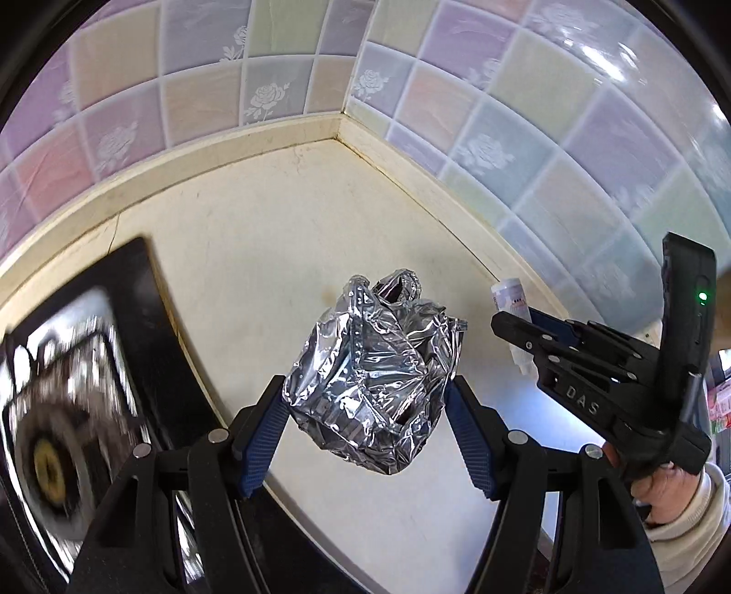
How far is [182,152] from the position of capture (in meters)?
0.246

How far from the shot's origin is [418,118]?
0.924 ft

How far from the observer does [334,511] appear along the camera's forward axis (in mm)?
163

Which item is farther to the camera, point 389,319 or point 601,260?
point 601,260

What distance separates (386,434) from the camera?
98 mm

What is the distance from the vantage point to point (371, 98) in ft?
1.015

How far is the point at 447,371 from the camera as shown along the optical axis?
108 mm

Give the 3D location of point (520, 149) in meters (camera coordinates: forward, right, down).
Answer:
(0.218, 0.156, -0.159)

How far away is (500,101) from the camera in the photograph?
0.199 m

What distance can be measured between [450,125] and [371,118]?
12.8 cm

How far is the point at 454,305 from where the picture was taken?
277 millimetres

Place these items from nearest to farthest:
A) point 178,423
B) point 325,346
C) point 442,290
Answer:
1. point 325,346
2. point 178,423
3. point 442,290

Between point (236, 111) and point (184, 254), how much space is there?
0.196 m

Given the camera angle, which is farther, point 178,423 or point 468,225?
point 468,225

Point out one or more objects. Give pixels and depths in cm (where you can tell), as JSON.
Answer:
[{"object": "cream counter", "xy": [283, 237], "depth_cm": 26.3}, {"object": "foil-lined burner", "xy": [60, 411]}, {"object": "cream sleeve", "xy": [691, 545]}, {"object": "bottle", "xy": [510, 297], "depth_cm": 17.9}]

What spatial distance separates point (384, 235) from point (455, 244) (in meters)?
0.091

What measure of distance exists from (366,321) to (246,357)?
136mm

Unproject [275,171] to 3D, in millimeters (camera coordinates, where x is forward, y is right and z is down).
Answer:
(309, -111, -171)
